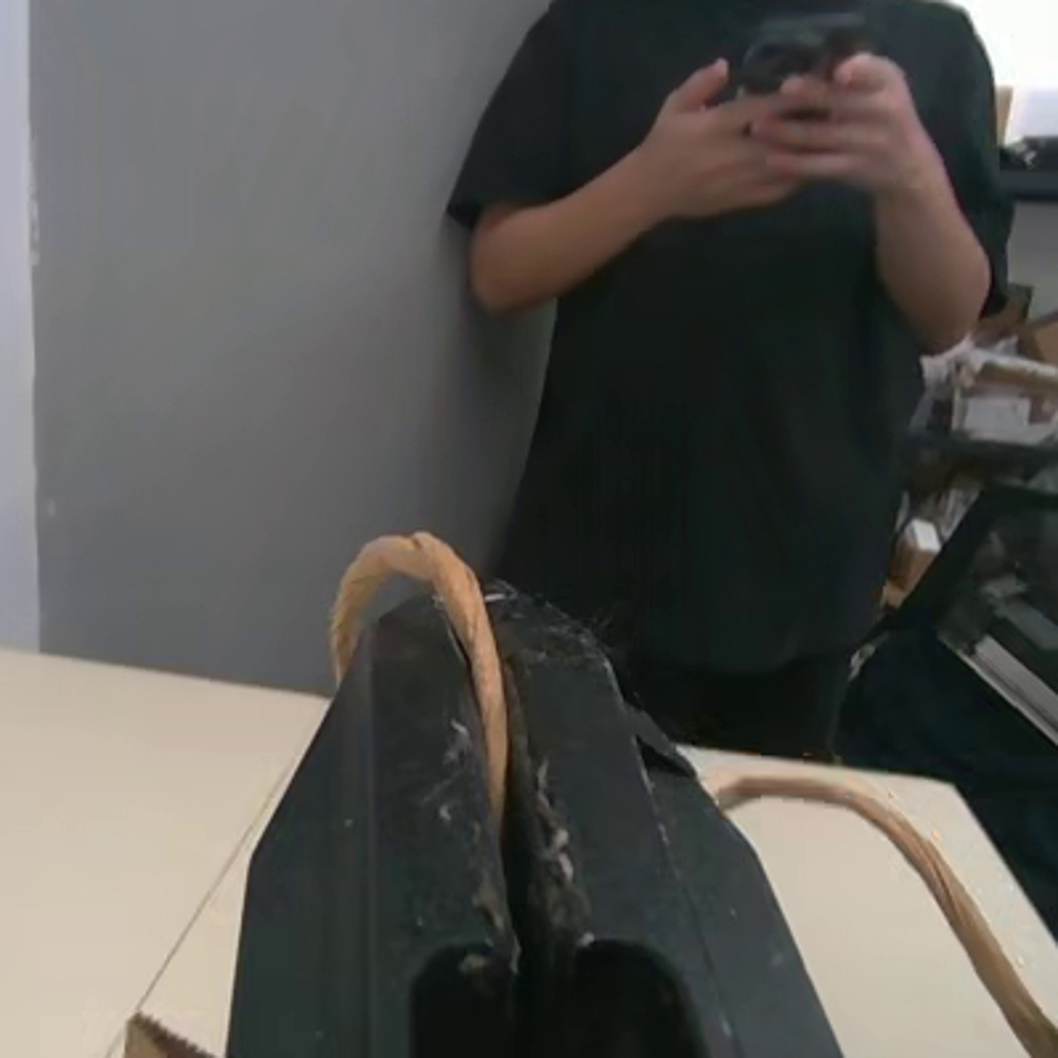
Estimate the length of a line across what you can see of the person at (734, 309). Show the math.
True span ≈ 43.2 cm
Opposite edges: (450, 205), (918, 377)
Span in pixels = √((918 − 450)² + (377 − 205)²) = 499 px
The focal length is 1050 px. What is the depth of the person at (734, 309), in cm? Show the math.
Depth = focal length × true span ÷ span in pixels = 1050 × 43.2 ÷ 499 = 90.9 cm
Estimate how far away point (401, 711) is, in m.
0.07
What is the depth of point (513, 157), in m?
0.89
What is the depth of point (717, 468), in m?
0.91
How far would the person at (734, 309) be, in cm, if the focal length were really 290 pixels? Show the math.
Depth = focal length × true span ÷ span in pixels = 290 × 43.2 ÷ 499 = 25.1 cm
